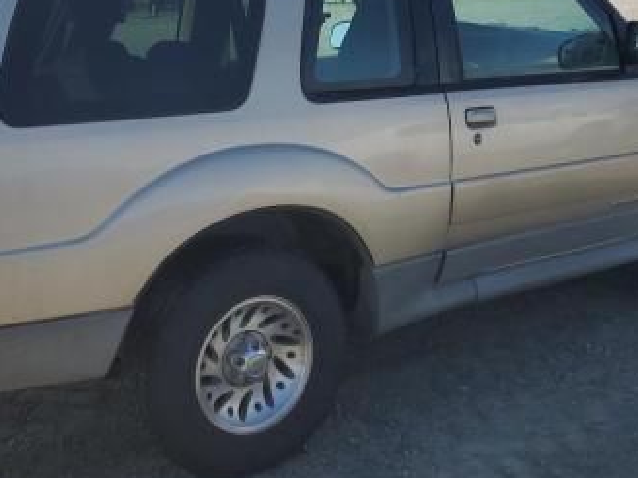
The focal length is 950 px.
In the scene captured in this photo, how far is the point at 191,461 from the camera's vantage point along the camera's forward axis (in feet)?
11.1

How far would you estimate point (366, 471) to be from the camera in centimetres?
355

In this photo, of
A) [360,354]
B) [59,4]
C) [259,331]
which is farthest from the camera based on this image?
[360,354]

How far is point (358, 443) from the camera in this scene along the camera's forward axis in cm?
374

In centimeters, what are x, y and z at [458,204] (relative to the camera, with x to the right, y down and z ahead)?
(55, -14, 384)

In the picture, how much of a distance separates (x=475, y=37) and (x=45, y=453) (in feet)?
7.77

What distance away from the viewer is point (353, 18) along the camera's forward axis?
3.61 metres

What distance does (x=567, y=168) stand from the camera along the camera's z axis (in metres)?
4.17

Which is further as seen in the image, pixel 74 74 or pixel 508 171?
pixel 508 171

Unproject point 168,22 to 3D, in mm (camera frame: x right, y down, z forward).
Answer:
(-516, -742, 3201)

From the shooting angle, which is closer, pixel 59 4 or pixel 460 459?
pixel 59 4

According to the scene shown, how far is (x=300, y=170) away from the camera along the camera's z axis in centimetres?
333

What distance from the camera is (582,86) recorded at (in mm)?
4209

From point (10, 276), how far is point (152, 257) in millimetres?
454

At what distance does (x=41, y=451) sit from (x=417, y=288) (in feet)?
5.22

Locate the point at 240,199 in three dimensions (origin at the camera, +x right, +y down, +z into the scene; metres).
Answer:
(-0.27, -0.13, 3.20)

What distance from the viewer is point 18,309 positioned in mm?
2920

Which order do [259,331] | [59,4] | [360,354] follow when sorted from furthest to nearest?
[360,354]
[259,331]
[59,4]

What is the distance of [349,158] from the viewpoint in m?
3.47

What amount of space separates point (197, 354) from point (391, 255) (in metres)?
0.90

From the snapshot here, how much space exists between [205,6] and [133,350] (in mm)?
1219

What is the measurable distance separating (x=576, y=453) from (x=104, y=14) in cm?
233

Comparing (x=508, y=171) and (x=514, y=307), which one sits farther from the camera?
(x=514, y=307)
